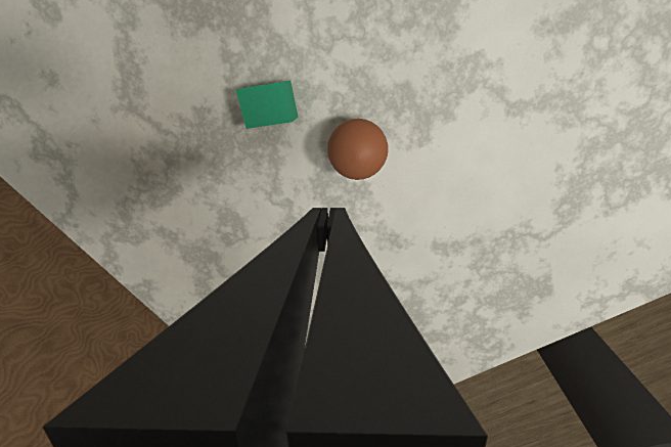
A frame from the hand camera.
| the block at column 267, row 104 along-axis offset from the fingertips | 11.1 cm. |
| lateral move to align with the ball at column 357, row 148 | Right: 1.1 cm. |
| closest to end effector among the spot at column 565, row 295 and the spot at column 356, row 206 | The spot at column 356, row 206. |
| offset from gripper axis to the block at column 267, row 104 | Left: 5.0 cm, then up: 2.9 cm. |
